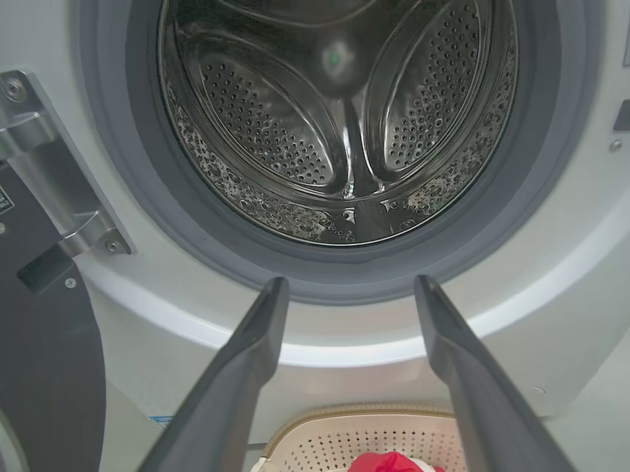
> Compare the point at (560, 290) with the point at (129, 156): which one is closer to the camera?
point at (129, 156)
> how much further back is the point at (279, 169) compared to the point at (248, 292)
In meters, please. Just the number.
0.281
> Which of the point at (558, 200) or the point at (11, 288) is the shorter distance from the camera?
point at (11, 288)
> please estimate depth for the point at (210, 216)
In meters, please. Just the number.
0.278
